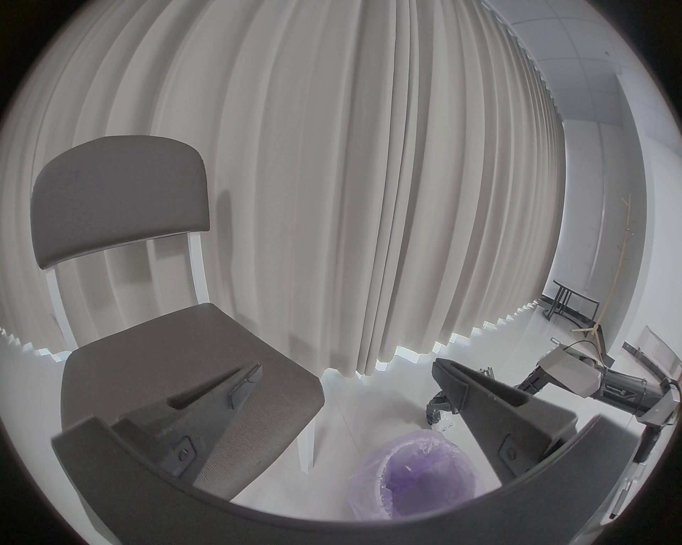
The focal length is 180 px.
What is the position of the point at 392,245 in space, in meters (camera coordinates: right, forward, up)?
(0.160, 0.553, 0.089)

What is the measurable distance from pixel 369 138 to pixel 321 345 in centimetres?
68.1

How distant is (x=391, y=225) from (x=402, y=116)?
1.106ft

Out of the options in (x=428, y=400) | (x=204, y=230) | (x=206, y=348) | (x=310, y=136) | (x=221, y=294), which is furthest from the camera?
(x=428, y=400)

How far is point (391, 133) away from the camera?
0.44m

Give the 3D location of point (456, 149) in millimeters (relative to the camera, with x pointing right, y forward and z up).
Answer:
(470, 579, 504)

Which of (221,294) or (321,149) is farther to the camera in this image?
(221,294)

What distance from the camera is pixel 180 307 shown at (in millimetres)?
413

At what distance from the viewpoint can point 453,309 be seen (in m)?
0.87

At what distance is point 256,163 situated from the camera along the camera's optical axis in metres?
0.36

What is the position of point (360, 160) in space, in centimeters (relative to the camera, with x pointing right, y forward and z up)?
(5.9, 48.5, 33.4)

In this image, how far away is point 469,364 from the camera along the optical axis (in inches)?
32.82

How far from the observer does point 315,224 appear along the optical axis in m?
0.48

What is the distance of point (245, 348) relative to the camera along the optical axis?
268mm

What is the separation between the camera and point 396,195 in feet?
1.66

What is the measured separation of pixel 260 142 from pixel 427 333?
0.99m

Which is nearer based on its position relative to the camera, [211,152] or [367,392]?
[211,152]

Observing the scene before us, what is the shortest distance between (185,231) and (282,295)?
335mm

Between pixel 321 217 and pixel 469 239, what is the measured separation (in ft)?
2.12

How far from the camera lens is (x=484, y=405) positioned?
4.7cm

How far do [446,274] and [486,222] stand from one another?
0.34 metres

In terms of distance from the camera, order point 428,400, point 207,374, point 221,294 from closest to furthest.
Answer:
point 207,374
point 221,294
point 428,400

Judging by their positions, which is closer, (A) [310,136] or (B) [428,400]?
(A) [310,136]
